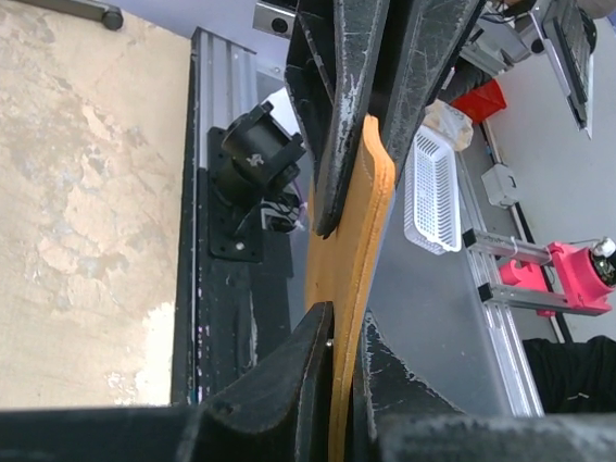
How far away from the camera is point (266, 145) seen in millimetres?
516

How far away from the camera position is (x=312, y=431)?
9.2 cm

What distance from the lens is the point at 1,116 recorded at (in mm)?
531

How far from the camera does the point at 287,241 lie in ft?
2.12

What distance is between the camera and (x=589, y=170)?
2.38 m

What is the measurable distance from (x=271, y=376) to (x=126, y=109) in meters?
0.60

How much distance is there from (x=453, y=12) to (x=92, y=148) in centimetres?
52.8

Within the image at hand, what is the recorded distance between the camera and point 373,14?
122 millimetres

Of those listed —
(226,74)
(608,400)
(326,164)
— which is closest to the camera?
(326,164)

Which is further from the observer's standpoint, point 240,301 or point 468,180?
point 468,180

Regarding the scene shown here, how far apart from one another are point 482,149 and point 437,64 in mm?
3098

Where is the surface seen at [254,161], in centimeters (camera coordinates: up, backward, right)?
(7.6, -52.1, -5.6)

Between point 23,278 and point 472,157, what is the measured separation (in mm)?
2768

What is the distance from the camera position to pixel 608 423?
3.0 centimetres

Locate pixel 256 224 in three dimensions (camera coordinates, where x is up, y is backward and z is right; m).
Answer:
(0.008, -0.624, -0.064)

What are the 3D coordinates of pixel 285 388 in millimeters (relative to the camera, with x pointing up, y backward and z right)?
(-28, -83, -4)

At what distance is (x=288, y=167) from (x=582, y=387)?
33.57 inches

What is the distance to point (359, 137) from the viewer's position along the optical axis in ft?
0.39

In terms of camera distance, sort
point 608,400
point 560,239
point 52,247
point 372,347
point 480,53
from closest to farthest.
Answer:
point 372,347 → point 52,247 → point 608,400 → point 480,53 → point 560,239

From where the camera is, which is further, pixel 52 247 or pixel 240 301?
pixel 240 301

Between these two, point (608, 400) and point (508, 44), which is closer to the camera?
point (508, 44)

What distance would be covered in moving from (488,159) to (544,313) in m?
2.22

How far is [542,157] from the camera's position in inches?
103.99
